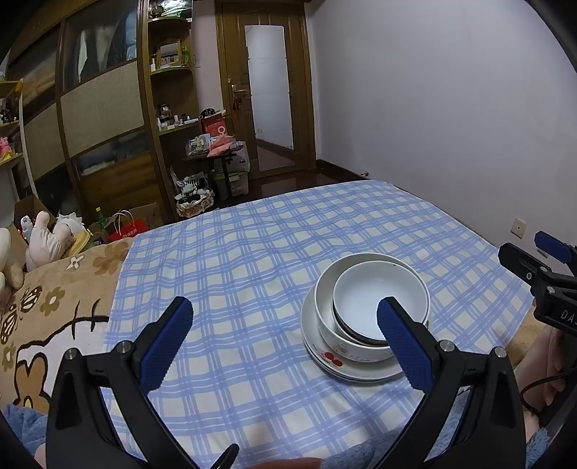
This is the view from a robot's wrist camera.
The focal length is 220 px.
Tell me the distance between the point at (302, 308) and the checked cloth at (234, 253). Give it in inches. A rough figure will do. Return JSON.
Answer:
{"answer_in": 9}
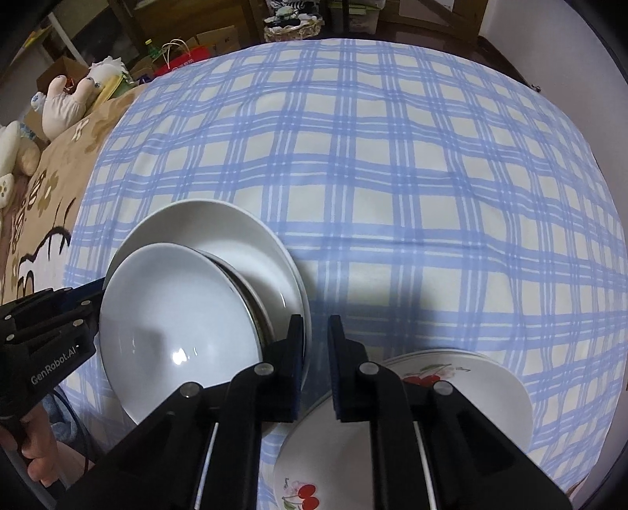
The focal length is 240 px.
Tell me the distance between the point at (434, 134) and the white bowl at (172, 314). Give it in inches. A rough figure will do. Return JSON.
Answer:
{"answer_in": 10}
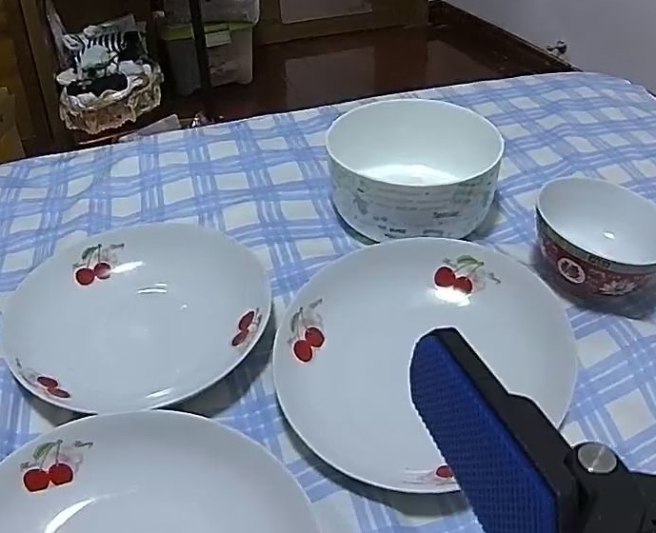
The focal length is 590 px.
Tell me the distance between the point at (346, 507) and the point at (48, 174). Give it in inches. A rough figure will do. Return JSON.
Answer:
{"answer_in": 18}
